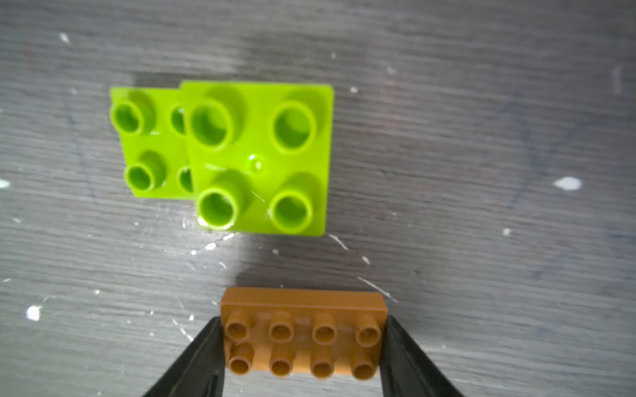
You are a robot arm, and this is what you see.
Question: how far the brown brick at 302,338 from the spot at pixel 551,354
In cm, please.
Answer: 10.7 cm

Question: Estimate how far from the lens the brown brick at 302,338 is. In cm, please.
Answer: 8.2 cm

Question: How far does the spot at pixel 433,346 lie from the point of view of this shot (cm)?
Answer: 9.6 cm

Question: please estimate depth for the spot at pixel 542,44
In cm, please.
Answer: 6.0 cm

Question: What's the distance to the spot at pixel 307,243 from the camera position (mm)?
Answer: 84 mm

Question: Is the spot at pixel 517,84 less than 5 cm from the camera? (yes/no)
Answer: no

